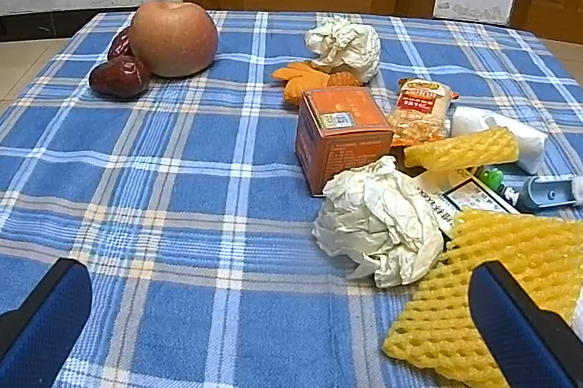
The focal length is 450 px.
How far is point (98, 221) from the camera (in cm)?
24.4
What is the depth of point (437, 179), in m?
0.252
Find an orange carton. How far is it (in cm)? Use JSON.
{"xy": [341, 141], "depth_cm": 24.2}
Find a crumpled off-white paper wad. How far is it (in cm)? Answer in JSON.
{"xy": [381, 221], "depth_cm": 20.4}
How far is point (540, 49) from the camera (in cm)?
45.7
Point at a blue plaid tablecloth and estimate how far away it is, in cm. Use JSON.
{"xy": [217, 308], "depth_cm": 20.3}
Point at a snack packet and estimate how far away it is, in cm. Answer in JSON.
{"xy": [425, 108], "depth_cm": 30.4}
